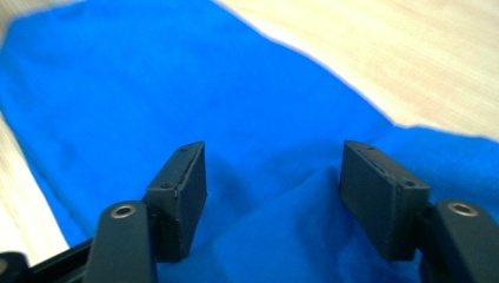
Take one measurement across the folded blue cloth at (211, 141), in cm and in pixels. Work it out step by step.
Actual size: about 19.4 cm
Opposite edges: (18, 141), (491, 141)
Apparent size = 491 - 18 = 473 px
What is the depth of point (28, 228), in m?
0.110
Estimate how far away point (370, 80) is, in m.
0.145
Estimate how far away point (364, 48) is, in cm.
15.7
